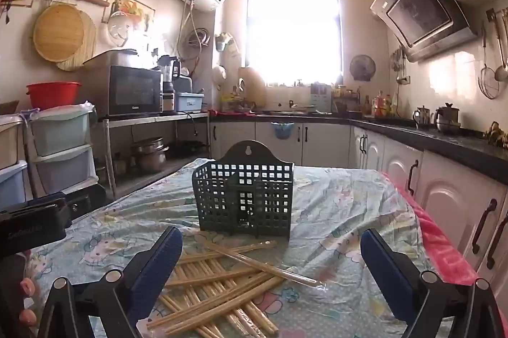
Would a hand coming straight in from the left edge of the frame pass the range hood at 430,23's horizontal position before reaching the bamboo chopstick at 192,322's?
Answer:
no
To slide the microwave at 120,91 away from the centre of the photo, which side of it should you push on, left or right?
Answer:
right
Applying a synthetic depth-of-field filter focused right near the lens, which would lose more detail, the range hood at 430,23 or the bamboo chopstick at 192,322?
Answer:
the range hood
